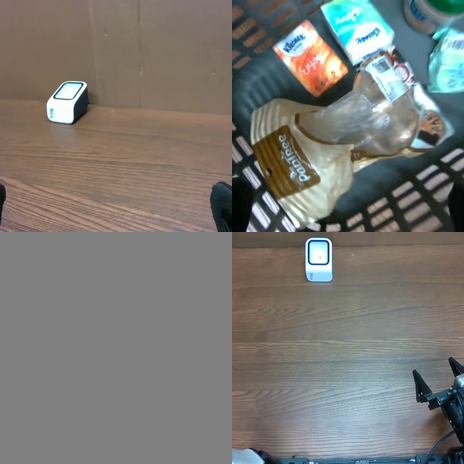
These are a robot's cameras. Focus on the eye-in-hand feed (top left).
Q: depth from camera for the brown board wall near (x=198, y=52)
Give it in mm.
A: Maybe 542 millimeters.
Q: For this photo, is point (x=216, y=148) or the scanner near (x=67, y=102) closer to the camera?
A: I'd say point (x=216, y=148).
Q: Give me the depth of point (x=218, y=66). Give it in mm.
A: Point (x=218, y=66) sits about 539 millimeters away.
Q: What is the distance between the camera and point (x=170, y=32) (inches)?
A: About 21.5 inches from the camera.
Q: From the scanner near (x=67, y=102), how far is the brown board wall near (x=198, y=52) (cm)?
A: My estimate is 36.9 centimeters.
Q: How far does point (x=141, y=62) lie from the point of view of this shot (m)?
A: Around 0.604 meters.
